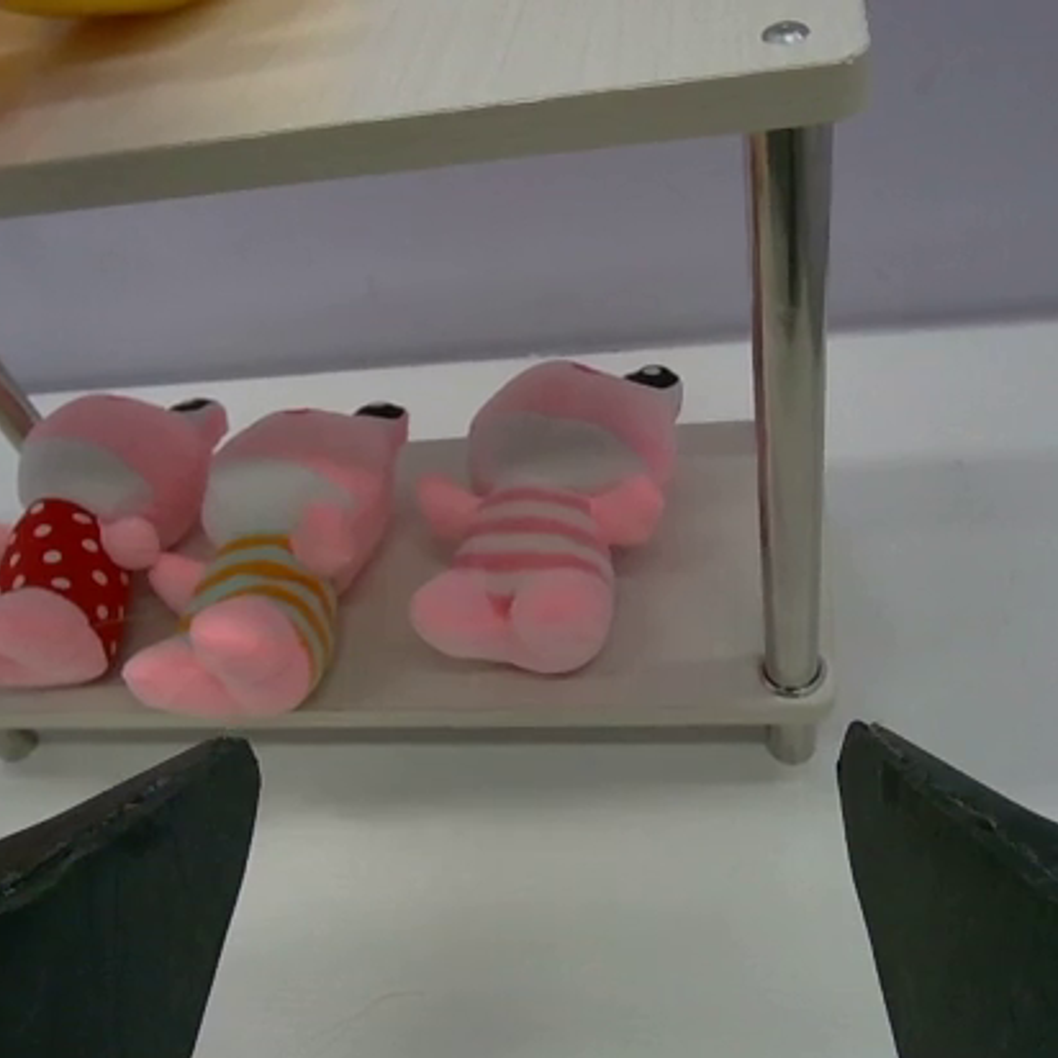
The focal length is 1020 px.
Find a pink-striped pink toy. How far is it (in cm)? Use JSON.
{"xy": [571, 450], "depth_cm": 47.9}
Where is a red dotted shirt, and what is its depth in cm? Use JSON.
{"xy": [52, 553], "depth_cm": 50.6}
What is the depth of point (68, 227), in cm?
72.6
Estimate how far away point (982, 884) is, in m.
0.10
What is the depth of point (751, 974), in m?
0.45
